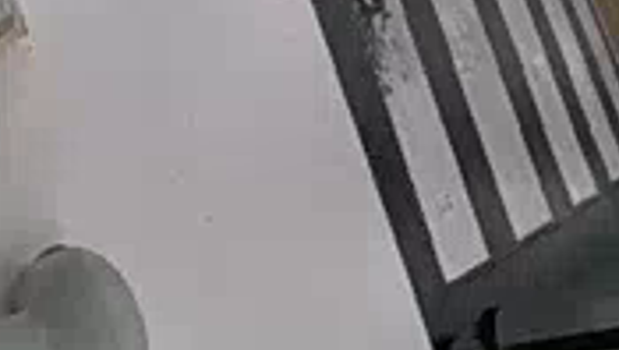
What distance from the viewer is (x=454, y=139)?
2.893m

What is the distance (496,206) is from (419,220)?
0.691m

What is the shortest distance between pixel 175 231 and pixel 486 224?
2.601m

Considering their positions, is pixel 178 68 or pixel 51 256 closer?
pixel 51 256

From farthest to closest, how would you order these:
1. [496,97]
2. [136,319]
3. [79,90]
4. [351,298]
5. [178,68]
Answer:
1. [496,97]
2. [351,298]
3. [178,68]
4. [79,90]
5. [136,319]

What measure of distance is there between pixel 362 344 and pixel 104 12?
10.79 inches

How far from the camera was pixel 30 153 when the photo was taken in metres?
0.337

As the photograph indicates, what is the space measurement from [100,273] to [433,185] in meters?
2.405

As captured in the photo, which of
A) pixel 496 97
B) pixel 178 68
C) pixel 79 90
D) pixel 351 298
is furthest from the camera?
pixel 496 97

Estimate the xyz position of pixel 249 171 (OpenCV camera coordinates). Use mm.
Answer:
(-38, -3, 475)

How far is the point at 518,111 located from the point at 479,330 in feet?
4.598

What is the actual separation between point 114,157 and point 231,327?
0.113 metres

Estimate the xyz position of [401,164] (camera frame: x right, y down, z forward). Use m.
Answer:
(0.278, -0.038, 2.453)

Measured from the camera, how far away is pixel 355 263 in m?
0.545

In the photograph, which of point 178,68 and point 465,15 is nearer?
point 178,68

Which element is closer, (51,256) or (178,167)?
(51,256)

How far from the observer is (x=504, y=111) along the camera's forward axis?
3.480 metres

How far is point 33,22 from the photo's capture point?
360mm

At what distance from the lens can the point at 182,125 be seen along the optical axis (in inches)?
17.04

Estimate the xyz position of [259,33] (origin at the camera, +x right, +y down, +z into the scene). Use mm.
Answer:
(-35, -98, 526)

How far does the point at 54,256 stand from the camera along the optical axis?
27.4 centimetres

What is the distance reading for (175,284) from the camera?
39.4cm

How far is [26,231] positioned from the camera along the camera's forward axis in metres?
0.326
